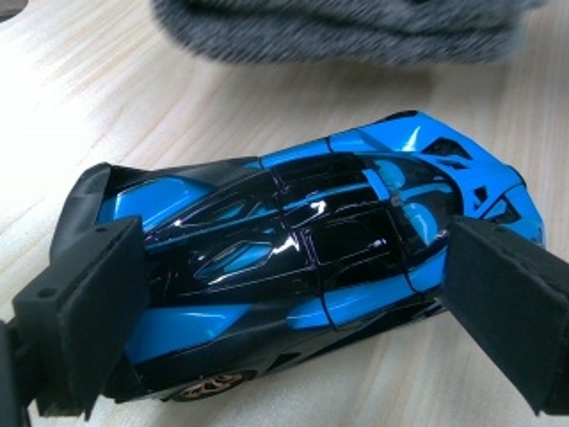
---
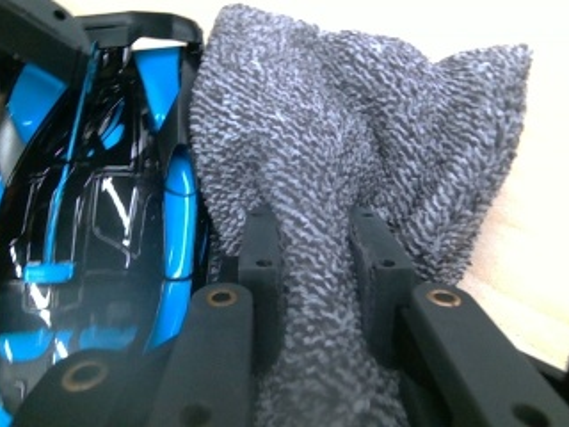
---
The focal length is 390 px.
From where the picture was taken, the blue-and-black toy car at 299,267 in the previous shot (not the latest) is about 100 mm away.
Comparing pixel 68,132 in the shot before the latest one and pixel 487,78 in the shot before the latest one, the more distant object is pixel 487,78 in the shot before the latest one.
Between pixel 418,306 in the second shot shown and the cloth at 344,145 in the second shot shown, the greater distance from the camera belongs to the cloth at 344,145 in the second shot shown.
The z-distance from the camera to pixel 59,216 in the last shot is 91 mm.
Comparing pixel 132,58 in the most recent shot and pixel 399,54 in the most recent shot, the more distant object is pixel 132,58 in the most recent shot.
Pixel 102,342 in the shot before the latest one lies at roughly 65 mm from the camera.
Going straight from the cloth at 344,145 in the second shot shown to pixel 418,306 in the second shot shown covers 42 mm.
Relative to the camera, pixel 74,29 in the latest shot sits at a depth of 108 mm.
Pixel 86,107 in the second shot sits 110 mm from the camera.
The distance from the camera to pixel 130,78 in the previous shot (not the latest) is 187 mm.
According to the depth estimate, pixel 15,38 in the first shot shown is 203 mm from the camera.
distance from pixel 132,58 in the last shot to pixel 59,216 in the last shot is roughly 58 mm
